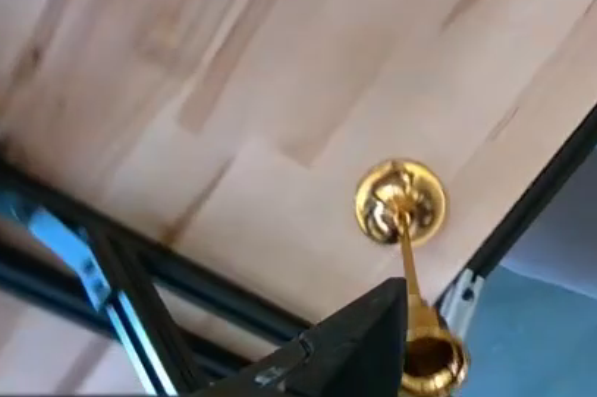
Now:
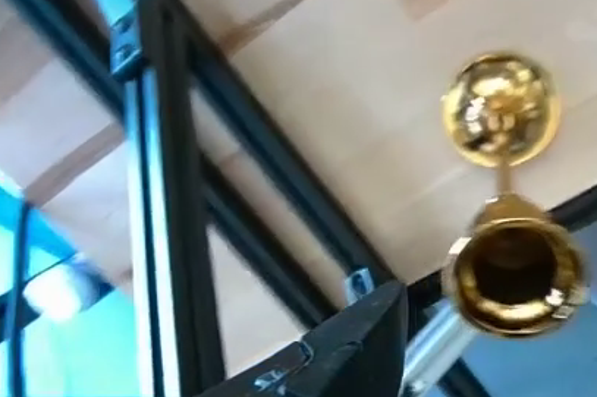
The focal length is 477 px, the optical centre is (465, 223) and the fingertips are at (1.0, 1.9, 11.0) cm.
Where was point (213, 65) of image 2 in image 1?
[166, 262]
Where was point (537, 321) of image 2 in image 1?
[448, 385]
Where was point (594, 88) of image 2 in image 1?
[461, 162]
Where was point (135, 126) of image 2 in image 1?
[126, 336]
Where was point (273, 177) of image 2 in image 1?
[247, 326]
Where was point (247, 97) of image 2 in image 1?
[201, 273]
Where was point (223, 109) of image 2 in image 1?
[186, 291]
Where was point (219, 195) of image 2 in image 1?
[208, 357]
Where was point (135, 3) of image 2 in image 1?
[89, 246]
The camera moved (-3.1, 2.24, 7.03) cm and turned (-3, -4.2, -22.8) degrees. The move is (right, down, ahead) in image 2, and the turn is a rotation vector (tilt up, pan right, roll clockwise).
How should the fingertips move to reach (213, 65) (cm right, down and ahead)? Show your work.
In image 1: (166, 262)
Lens distortion: small
With the camera's turn undone = (166, 262) rotated by (3, 4.2, 22.8) degrees = (224, 129)
Shift in y = 129 - 65 = 64 px
Pixels from centre = 129 - 223 = -94 px
Depth = (focal length × move down - pixels from centre × move ahead) / shift = (477 × 2.24 - (-94) × 7.03) / 64 = (1068.48 - (-660.82)) / 64 = 1729.3 / 64 = 27.0 cm
Right of the camera ≈ -14.4 cm
Down from the camera ≈ -9.1 cm
From the fingertips = (right, down, depth) - fingertips = (-14.4, -9.1, 27.0) - (1.0, 1.9, 11.0) = (-15.4, -11.0, 16.0) cm
Is that point where the fingertips would close? no
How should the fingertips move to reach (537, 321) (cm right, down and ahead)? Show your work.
In image 1: (448, 385)
Lens distortion: small
With the camera's turn undone = (448, 385) rotated by (3, 4.2, 22.8) degrees = (427, 346)
Shift in x = 427 - 537 = -110 px
Pixels from centre = 427 - 465 = -38 px
Depth = (focal length × move right - pixels from centre × move ahead) / shift = (477 × (-3.1) - (-38) × 7.03) / (-110) = (-1478.7 - (-267.14)) / (-110) = -1211.56 / (-110) = 11.0 cm
Right of the camera = (x - centre x) × depth / focal length = (537 - 465) × 11.0 / 477 = 1.7 cm
Down from the camera = (y - centre y) × depth / focal length = (321 - 223) × 11.0 / 477 = 2.3 cm
From the fingertips = (right, down, depth) - fingertips = (1.7, 2.3, 11.0) - (1.0, 1.9, 11.0) = (0.7, 0.4, 0.0) cm
Is that point where the fingertips would close? yes
